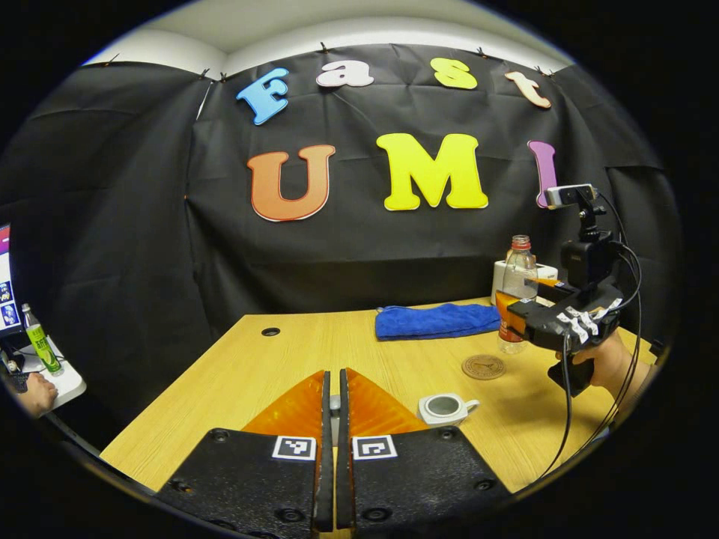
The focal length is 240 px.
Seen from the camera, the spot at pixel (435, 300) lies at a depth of 0.75 meters.
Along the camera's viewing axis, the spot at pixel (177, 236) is 0.63 meters out.
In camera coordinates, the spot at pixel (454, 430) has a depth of 0.06 meters.
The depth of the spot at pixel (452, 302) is 0.74 meters.
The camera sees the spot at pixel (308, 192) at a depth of 0.71 meters.
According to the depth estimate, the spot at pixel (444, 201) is 0.70 meters from the camera.
